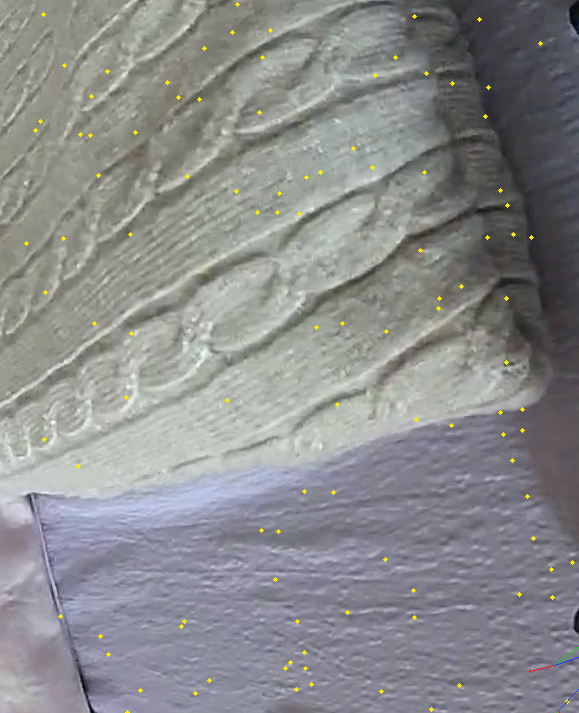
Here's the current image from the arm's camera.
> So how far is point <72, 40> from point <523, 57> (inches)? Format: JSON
{"value_in": 4}
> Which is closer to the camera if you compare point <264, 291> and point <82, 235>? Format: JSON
{"value": "point <264, 291>"}
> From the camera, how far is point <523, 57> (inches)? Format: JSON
{"value_in": 4}
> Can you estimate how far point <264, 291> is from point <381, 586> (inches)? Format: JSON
{"value_in": 3}
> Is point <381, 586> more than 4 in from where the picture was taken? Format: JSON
{"value": true}
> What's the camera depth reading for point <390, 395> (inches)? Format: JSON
{"value_in": 4}
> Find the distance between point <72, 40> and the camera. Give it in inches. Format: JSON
{"value_in": 5}
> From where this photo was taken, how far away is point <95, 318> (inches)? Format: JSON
{"value_in": 5}
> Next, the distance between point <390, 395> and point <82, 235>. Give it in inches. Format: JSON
{"value_in": 3}
